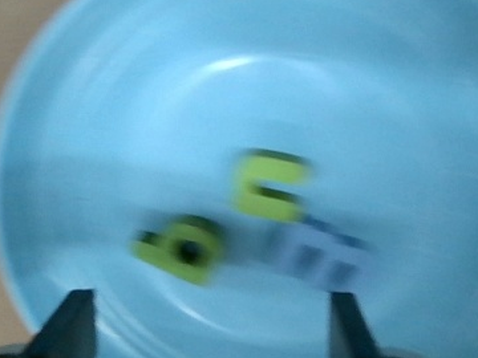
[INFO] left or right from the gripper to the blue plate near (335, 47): Right.
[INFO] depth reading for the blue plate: 16.9cm.
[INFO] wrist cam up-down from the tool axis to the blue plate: Up 9.1cm.
